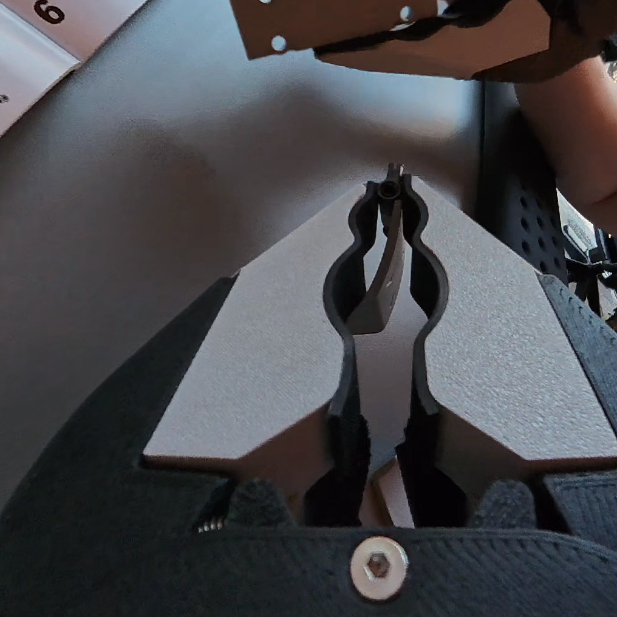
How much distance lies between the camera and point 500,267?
9.2cm

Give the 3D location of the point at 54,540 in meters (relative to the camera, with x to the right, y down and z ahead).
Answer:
(-0.028, 0.025, 0.068)

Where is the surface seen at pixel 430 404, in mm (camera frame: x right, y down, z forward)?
(19, 13, 72)

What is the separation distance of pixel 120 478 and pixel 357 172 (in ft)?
0.629

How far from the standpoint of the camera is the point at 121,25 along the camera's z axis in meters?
0.169

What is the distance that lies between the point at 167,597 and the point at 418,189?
9.4 cm

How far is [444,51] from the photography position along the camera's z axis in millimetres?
168

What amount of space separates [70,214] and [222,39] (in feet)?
0.346

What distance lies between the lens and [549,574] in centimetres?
5.1

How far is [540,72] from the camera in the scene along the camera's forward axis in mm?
186

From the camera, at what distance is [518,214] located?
0.300 meters

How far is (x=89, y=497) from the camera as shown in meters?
0.071

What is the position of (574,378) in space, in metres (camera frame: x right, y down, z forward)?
(0.041, 0.010, 0.071)

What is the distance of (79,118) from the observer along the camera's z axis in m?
0.152

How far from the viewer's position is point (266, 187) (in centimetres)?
19.3
